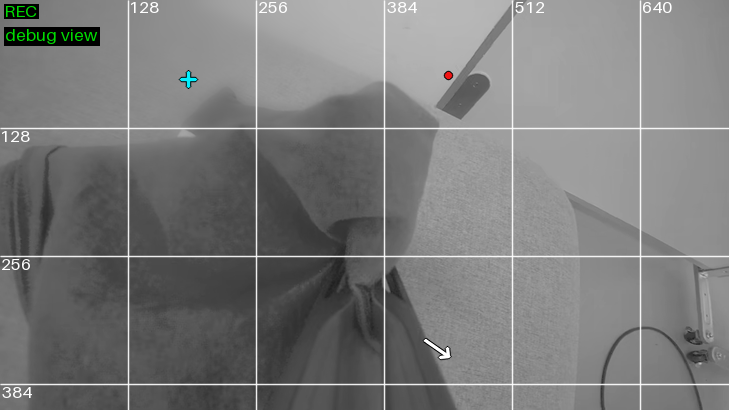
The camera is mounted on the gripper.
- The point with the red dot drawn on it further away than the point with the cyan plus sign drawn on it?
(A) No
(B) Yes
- B
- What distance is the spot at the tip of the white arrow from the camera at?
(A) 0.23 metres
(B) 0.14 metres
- A
